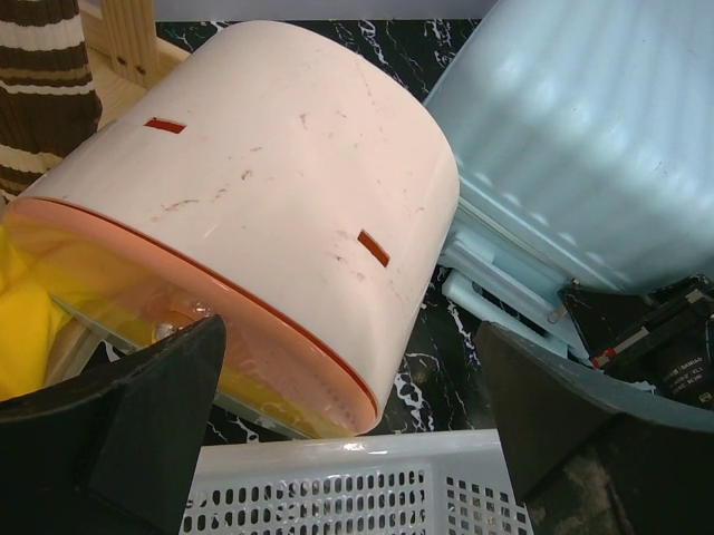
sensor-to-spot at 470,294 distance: 18.8 inches
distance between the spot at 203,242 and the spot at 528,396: 5.2 inches
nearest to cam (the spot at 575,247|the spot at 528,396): the spot at 528,396
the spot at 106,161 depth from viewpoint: 7.5 inches
